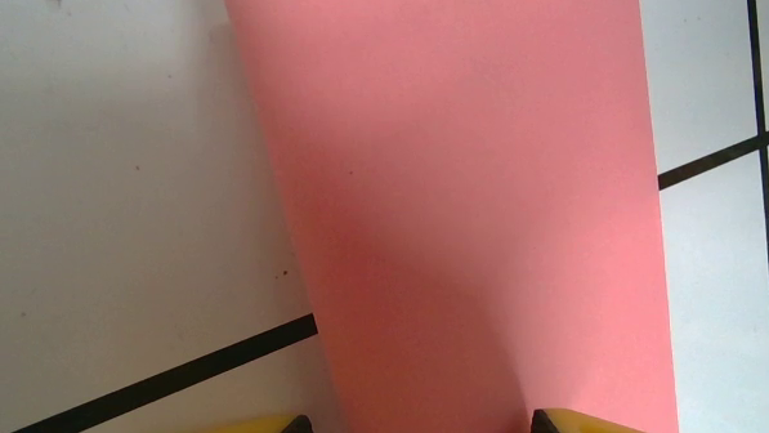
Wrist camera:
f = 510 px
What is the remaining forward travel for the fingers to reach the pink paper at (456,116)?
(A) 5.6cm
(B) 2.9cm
(B) 2.9cm
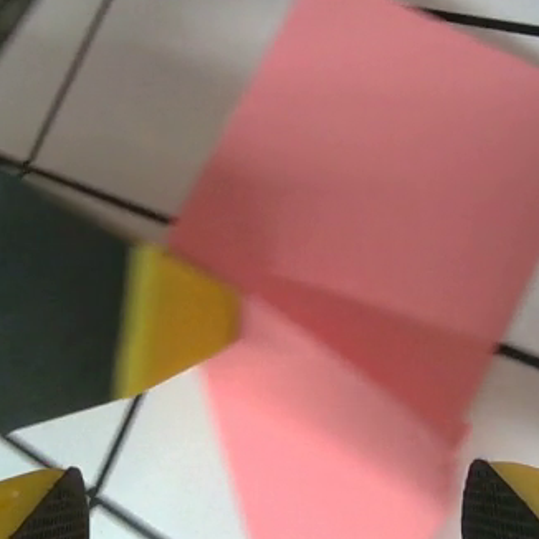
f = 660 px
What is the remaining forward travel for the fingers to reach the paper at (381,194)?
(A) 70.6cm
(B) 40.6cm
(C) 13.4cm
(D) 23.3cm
(C) 13.4cm
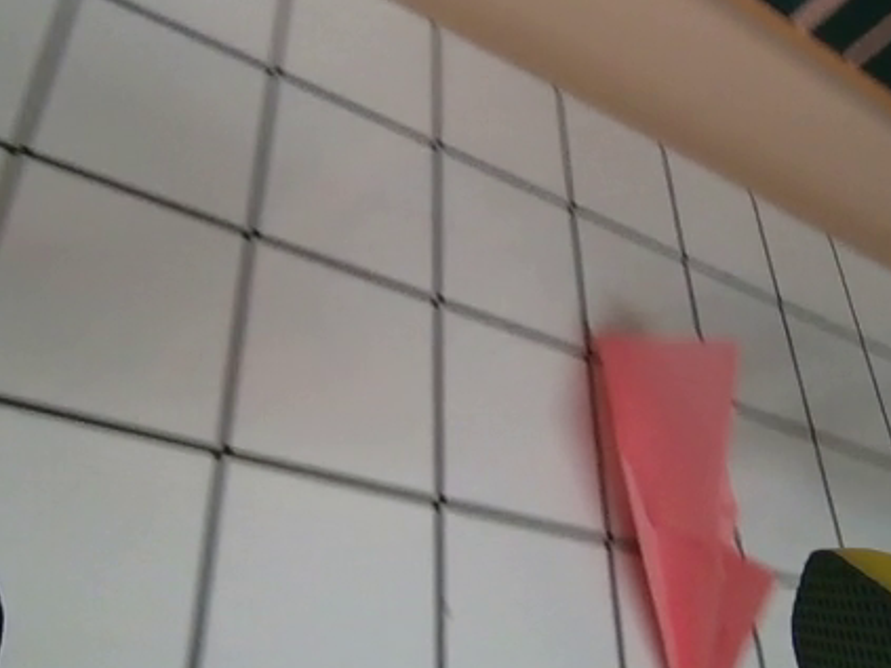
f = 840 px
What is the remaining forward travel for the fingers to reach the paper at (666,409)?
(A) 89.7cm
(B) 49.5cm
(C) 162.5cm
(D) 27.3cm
(D) 27.3cm
